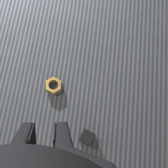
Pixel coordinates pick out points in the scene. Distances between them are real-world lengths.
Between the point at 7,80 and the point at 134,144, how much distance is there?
30.1cm

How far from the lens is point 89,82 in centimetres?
43.4

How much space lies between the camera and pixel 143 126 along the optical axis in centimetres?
41.7

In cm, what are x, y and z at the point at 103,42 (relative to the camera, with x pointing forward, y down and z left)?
(46.2, -9.7, -4.5)

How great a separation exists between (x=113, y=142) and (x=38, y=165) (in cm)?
39.0

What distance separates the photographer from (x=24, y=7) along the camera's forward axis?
47.4cm

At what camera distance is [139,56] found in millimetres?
457

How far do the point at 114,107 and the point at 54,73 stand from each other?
0.150 metres

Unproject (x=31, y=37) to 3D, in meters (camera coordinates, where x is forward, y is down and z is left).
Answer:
(0.454, -0.112, 0.125)

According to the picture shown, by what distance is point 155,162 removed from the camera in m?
0.400

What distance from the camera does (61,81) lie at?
0.430 meters

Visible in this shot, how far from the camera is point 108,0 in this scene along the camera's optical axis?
49.3 centimetres

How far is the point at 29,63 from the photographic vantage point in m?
0.437

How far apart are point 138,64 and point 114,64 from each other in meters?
0.053
